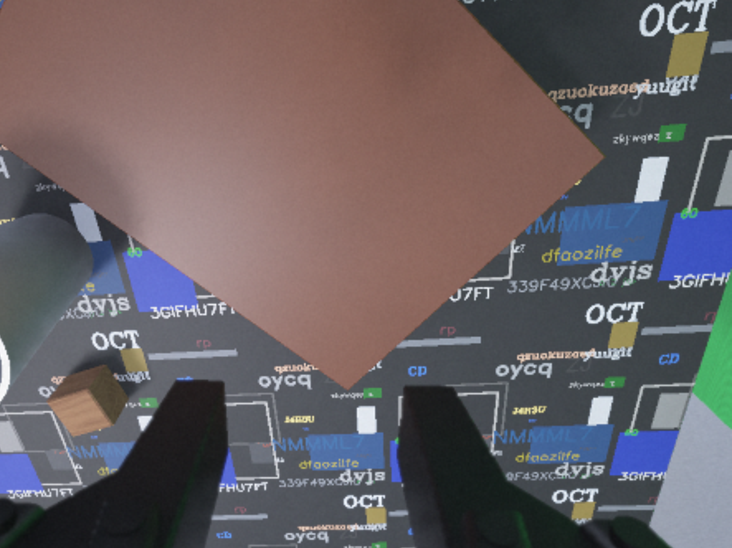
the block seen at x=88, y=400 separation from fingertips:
10.0 inches
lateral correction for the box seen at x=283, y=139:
left
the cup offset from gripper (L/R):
5.1 inches to the left
